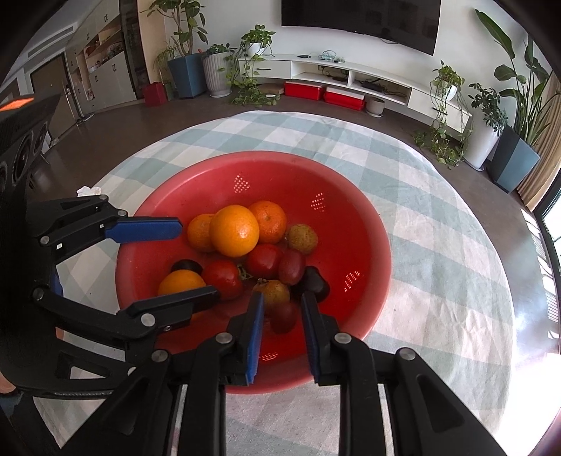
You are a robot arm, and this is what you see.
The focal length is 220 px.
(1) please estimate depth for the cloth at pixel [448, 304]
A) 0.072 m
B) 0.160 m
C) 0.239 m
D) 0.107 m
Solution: B
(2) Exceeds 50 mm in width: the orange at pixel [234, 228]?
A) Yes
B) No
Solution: B
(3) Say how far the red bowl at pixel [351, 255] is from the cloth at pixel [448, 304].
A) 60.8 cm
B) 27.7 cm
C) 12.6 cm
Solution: C
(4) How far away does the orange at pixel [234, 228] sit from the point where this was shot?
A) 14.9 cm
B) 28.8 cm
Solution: A
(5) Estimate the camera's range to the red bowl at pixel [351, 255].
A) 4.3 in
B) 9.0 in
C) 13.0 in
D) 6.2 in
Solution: D
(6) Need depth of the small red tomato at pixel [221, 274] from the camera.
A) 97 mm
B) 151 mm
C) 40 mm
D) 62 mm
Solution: B
